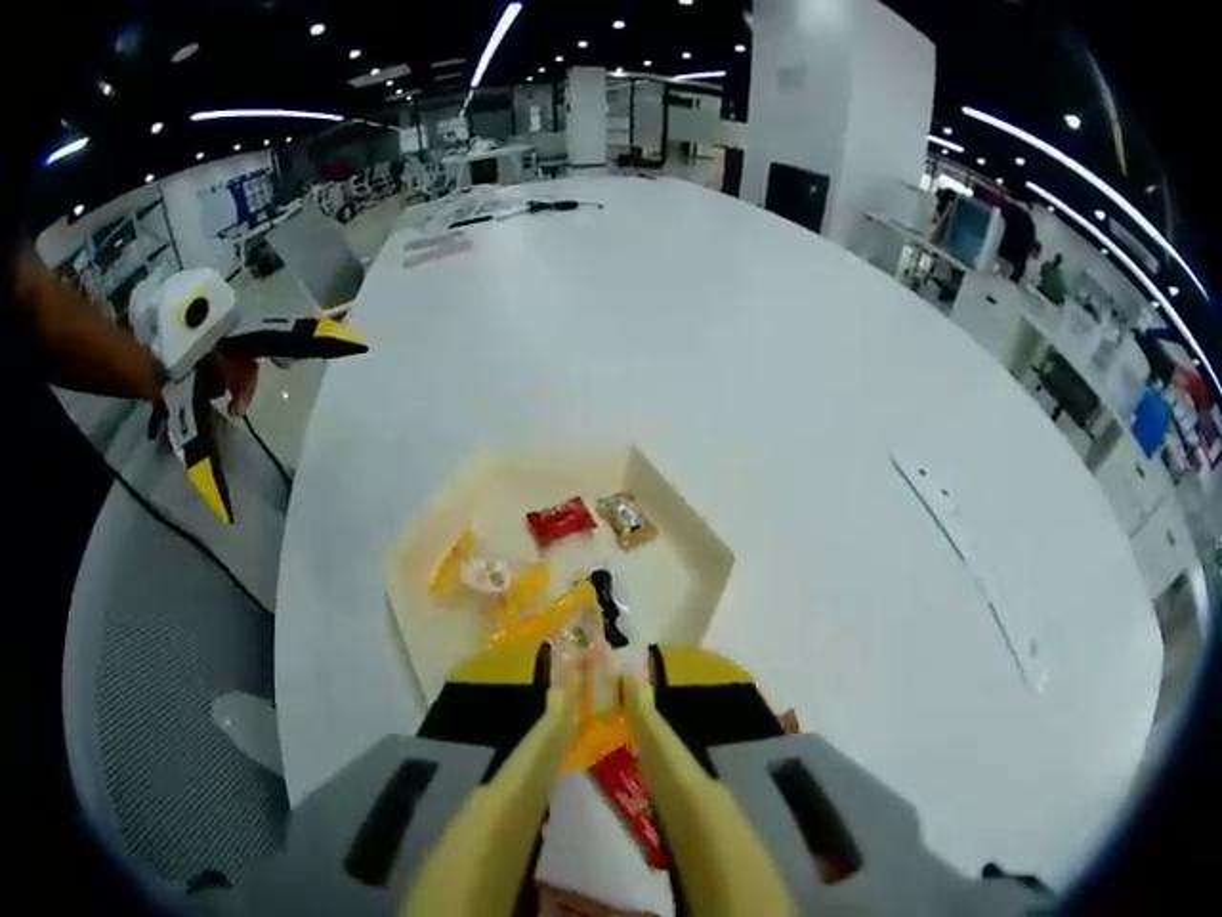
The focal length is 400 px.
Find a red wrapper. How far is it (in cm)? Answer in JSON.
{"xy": [562, 520], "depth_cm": 26.7}
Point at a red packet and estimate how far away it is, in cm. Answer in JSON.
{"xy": [617, 772], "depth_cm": 16.6}
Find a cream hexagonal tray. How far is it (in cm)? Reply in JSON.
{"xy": [673, 577], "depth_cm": 25.2}
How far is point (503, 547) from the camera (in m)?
0.267
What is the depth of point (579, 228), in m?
0.778
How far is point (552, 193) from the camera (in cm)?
108.7
